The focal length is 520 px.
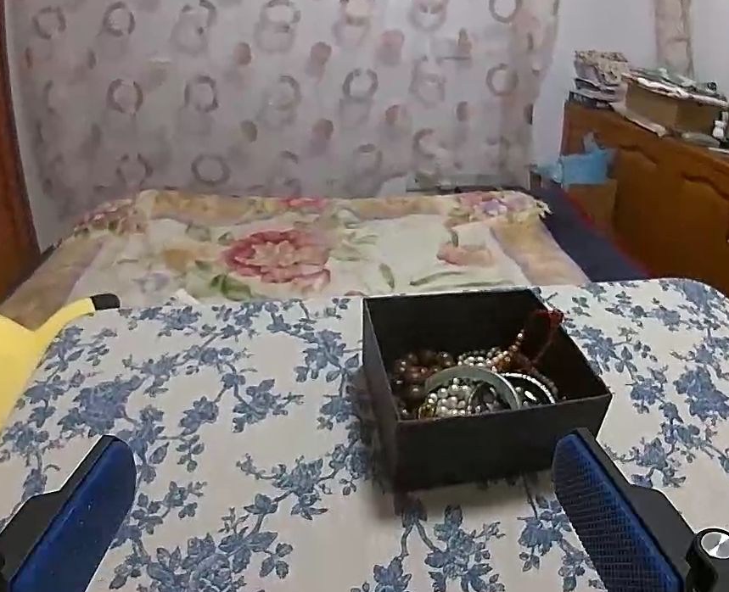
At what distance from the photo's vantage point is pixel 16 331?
56.5 centimetres

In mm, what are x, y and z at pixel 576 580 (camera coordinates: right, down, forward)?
(111, 147, 226)

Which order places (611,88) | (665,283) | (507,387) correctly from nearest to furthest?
(507,387), (665,283), (611,88)

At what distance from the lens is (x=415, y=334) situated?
0.375 m

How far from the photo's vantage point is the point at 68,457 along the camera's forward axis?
29.0 centimetres

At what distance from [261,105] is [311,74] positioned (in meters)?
0.241

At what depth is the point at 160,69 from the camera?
184.7 centimetres

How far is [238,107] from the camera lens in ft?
6.520

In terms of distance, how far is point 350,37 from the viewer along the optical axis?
6.334ft

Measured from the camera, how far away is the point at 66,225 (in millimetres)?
2065

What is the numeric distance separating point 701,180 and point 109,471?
182.6cm

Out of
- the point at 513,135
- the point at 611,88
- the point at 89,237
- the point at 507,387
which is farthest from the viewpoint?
the point at 513,135

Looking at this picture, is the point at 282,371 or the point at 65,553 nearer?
the point at 65,553

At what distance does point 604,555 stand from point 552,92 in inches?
96.13

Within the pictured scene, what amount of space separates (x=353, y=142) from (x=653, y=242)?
128.0 cm

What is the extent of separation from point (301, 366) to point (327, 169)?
189.6 cm

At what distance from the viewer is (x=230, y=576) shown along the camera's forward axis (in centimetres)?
23.0

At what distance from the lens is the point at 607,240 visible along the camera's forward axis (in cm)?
128.3

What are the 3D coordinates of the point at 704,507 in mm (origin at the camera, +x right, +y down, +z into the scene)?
(214, 132, 257)

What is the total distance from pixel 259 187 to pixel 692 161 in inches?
67.10

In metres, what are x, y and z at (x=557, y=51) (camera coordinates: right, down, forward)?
(0.891, -1.110, 2.081)

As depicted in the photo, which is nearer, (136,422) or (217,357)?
(136,422)

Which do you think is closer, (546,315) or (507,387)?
(507,387)
